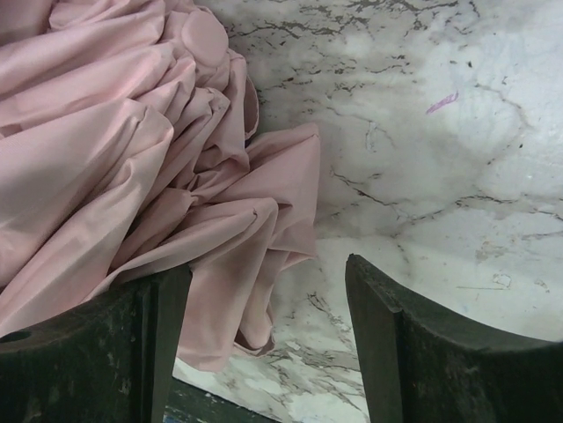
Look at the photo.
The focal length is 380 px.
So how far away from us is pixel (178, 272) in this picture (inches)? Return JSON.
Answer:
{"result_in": 5}
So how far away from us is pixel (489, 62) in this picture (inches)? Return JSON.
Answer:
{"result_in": 5}
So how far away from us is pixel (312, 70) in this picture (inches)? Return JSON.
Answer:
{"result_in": 6}
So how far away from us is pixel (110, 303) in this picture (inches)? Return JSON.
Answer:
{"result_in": 4}
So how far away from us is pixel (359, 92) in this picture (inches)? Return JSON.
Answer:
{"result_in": 6}
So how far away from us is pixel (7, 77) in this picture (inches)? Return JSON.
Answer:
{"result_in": 4}
